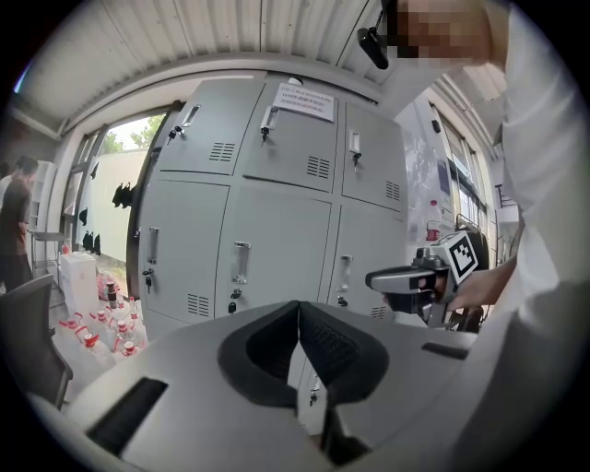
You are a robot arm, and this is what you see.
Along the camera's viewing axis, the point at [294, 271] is 373mm out.
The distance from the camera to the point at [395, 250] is 430mm.
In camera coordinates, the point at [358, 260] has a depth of 404mm.
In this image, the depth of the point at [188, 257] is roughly 326mm.
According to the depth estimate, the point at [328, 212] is 391mm from the camera.
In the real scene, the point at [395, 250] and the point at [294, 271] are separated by 359mm, point to point.
